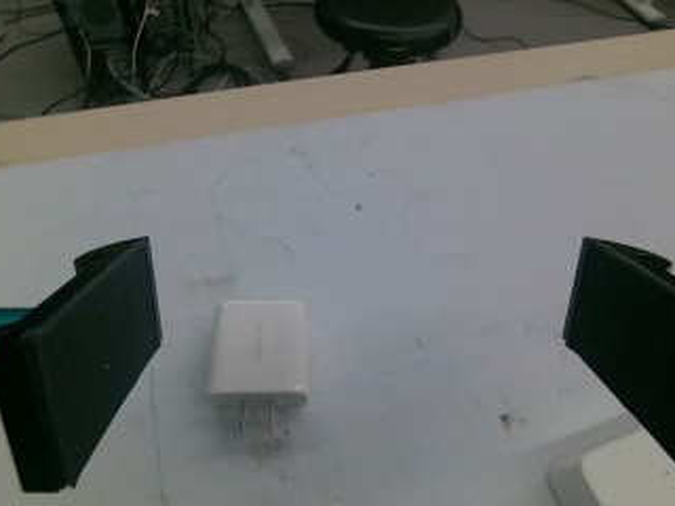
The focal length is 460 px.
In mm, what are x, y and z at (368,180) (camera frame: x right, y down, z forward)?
(21, -52, 326)

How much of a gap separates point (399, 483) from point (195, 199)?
0.210 meters

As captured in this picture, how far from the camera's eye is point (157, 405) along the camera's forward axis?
0.736ft

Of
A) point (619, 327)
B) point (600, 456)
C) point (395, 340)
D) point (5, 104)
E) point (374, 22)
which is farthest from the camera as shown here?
point (5, 104)

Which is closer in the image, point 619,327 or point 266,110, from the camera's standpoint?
point 619,327

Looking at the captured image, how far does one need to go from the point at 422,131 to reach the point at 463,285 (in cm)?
14.1

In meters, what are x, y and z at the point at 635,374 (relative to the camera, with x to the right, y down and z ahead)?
(0.053, 0.022, 0.083)

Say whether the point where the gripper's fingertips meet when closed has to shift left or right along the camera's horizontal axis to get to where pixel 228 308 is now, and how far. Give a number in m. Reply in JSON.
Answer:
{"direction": "left", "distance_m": 0.061}

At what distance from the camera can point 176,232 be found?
286mm

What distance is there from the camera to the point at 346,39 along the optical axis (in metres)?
0.895

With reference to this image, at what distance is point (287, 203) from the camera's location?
0.307 meters

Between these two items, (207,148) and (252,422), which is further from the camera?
(207,148)

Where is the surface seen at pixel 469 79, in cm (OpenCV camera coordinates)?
(11.7, -15.5, 41.1)

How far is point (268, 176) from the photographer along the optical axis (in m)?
0.321

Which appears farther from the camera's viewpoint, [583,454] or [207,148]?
[207,148]

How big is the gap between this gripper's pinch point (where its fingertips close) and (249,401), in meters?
0.122

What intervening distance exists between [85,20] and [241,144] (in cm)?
121.6

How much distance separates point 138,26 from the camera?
1.307 metres

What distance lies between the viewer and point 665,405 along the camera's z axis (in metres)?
0.076

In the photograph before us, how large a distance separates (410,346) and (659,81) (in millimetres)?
376

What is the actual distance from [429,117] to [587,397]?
23.4cm

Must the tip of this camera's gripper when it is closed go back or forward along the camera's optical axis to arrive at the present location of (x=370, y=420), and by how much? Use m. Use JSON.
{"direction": "forward", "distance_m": 0.116}

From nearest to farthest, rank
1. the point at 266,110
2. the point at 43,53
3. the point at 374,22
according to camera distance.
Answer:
the point at 266,110 → the point at 374,22 → the point at 43,53

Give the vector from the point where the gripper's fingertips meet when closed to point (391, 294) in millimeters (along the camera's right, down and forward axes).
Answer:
(26, 17, 160)

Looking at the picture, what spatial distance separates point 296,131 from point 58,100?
4.772 ft

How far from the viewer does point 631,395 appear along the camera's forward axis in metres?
0.083

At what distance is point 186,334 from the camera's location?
0.248 metres
